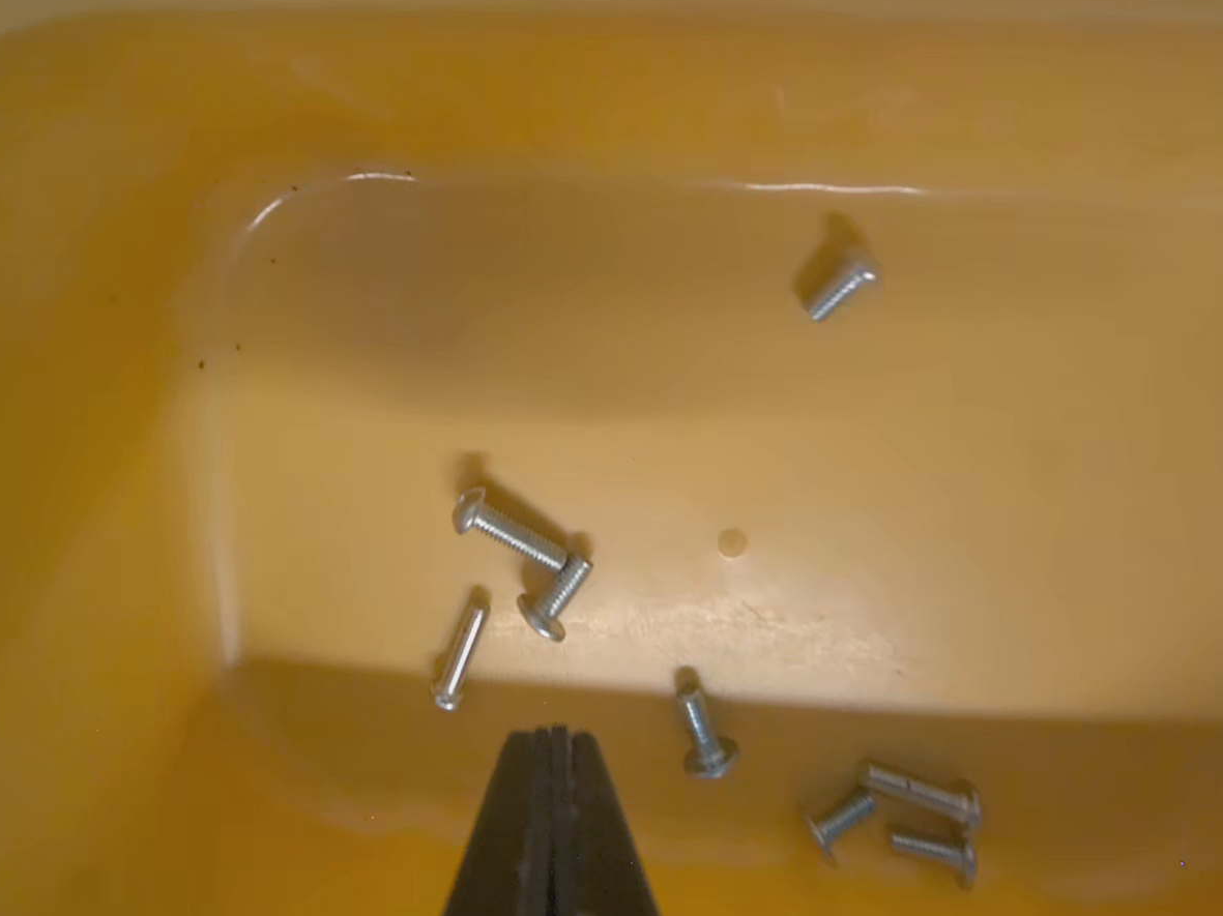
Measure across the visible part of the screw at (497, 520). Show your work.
Real size ≈ 2.2 cm
Opposite edges: (456, 504), (562, 547)
Apparent size = √((562 − 456)² + (547 − 504)²) = 114 px
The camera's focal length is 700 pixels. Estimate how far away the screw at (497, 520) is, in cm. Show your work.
Depth = focal length × real size ÷ apparent size = 700 × 2.2 ÷ 114 = 13.5 cm
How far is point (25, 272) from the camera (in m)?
0.095
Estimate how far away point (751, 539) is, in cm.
13.4
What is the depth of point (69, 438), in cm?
11.0
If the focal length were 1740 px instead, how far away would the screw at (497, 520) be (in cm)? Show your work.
Depth = focal length × real size ÷ apparent size = 1740 × 2.2 ÷ 114 = 33.6 cm
